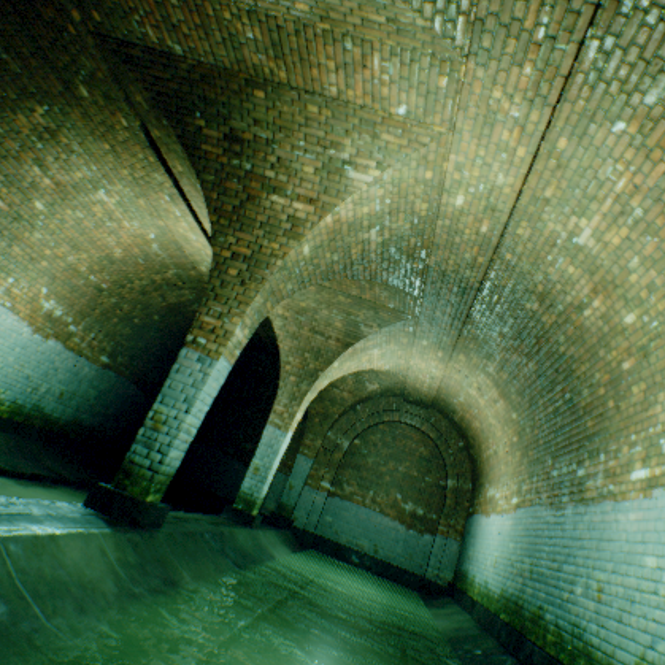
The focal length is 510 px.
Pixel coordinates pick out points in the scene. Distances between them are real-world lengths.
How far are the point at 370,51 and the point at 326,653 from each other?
19.7 feet

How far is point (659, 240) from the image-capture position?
4.08 m

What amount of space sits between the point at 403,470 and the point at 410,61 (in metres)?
12.9

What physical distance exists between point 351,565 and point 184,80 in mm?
12948

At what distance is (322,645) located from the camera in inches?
237

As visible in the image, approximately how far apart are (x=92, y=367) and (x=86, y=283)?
2.47m

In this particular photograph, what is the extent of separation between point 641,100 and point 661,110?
160mm

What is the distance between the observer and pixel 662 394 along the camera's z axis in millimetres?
4490

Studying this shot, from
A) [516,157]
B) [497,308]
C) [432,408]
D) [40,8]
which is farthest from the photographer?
[432,408]

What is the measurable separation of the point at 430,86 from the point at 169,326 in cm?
1127

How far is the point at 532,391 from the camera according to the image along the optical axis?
8266 mm

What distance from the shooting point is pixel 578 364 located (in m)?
6.35

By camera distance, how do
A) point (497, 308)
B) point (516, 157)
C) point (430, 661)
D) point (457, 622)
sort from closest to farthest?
point (516, 157) → point (430, 661) → point (497, 308) → point (457, 622)

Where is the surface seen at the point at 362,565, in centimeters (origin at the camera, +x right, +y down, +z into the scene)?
(92, 618, 1459)

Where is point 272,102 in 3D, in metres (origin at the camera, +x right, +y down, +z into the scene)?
(-0.65, -2.53, 5.39)

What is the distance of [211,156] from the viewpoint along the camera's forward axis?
20.1 ft

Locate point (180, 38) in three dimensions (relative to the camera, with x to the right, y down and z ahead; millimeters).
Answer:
(-1569, -3064, 5144)

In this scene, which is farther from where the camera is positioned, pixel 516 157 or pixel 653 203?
pixel 516 157

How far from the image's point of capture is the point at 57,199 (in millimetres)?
8892

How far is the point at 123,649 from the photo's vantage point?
3480mm

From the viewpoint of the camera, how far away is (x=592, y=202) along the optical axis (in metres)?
4.57

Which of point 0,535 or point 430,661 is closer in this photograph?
point 0,535

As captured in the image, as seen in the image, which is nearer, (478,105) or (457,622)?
(478,105)
